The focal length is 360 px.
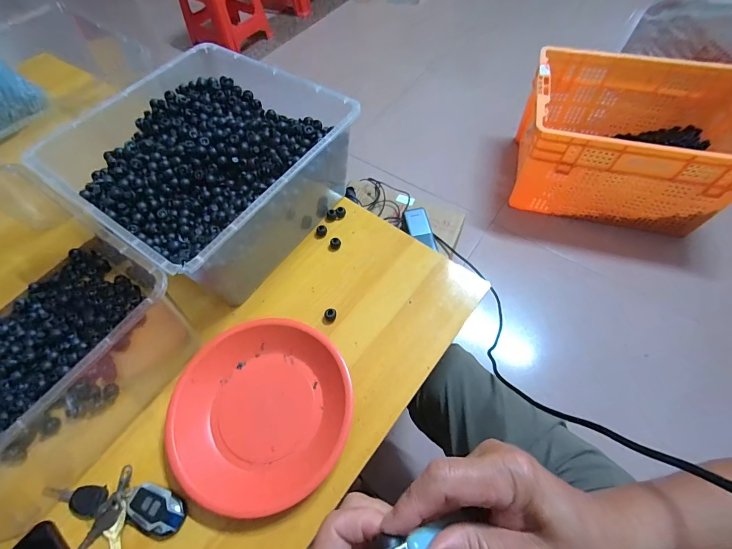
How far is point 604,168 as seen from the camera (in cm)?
92.4

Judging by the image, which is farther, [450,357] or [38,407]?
[450,357]

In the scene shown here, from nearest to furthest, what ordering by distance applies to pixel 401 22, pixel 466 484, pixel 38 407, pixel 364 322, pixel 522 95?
1. pixel 466 484
2. pixel 38 407
3. pixel 364 322
4. pixel 522 95
5. pixel 401 22

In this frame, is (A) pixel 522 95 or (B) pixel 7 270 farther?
(A) pixel 522 95

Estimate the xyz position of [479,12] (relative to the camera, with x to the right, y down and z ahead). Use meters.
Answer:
(0.597, -1.381, 1.888)

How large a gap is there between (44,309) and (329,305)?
368 mm

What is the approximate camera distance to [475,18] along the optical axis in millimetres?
1891

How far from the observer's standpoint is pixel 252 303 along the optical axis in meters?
0.468

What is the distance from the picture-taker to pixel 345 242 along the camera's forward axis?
51.1cm

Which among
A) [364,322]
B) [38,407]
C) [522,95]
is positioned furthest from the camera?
[522,95]

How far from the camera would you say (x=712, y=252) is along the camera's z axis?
1027 mm

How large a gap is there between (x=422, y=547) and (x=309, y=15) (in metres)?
2.283

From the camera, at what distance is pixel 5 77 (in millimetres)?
628

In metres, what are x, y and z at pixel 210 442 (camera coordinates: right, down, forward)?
(-0.165, 0.179, 0.380)

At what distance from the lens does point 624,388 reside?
42.58 inches

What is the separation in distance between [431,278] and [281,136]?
284mm

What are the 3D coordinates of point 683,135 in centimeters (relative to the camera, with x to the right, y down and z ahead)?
(98.5, -43.0, 110.8)

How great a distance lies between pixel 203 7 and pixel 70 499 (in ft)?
6.449

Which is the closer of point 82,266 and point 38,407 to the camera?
point 38,407

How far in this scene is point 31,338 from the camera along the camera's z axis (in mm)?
437

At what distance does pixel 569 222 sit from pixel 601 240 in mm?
126

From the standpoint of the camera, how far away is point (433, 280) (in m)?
0.467

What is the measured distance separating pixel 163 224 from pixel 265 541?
1.268ft
